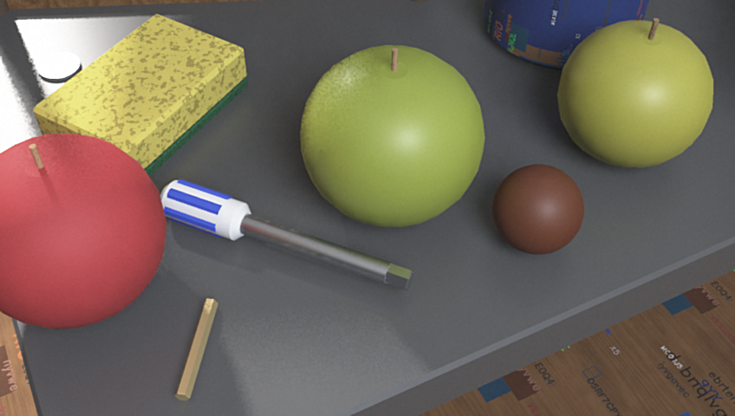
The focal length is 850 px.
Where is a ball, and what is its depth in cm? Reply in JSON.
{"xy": [538, 209], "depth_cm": 35.6}
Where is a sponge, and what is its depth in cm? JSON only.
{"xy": [148, 91], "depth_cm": 41.9}
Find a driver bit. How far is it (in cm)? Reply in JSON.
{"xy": [196, 350], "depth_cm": 34.3}
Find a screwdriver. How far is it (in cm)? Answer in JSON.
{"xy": [240, 223], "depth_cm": 37.9}
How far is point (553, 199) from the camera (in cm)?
35.7
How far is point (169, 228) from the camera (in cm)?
39.4
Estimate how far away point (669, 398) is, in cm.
112.1
